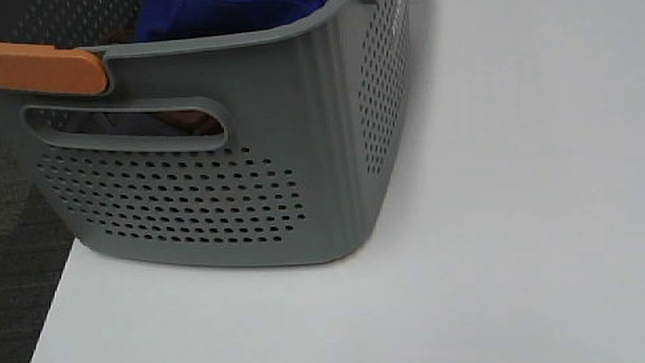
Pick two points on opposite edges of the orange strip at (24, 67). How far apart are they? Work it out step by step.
Real span ≈ 2.4 cm
Edges: (23, 90), (27, 44)
Span in pixels = √((27 − 23)² + (90 − 44)²) = 46 px
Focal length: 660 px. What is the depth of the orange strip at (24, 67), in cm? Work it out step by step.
Distance = focal length × real span / span in pixels = 660 × 2.4 / 46 = 34.4 cm
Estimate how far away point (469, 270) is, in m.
0.454
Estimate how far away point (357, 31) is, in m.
0.382
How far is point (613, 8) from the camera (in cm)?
63.3
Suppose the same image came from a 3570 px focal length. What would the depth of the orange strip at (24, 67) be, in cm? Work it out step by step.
Distance = focal length × real span / span in pixels = 3570 × 2.4 / 46 = 186.3 cm
